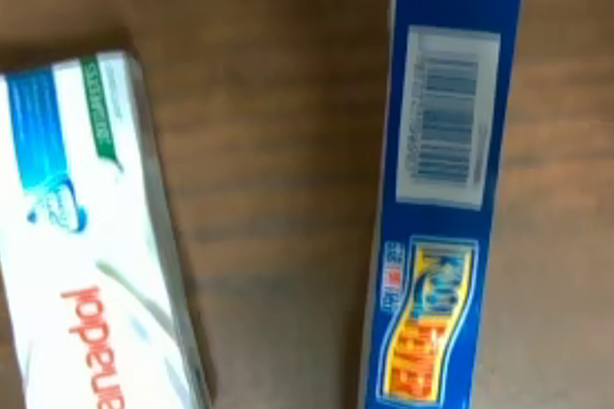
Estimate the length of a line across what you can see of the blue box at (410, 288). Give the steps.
Actual size ≈ 2.2 cm
Edges: (371, 285), (482, 296)
Size in the image = √((482 − 371)² + (296 − 285)²) = 112 px
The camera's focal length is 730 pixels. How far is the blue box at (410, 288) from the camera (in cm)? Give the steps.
Distance = focal length × actual size ÷ size in the image = 730 × 2.2 ÷ 112 = 14.3 cm
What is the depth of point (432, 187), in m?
0.14
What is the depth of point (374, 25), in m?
0.24
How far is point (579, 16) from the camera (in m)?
0.25
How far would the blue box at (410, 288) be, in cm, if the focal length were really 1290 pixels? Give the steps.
Distance = focal length × actual size ÷ size in the image = 1290 × 2.2 ÷ 112 = 25.3 cm
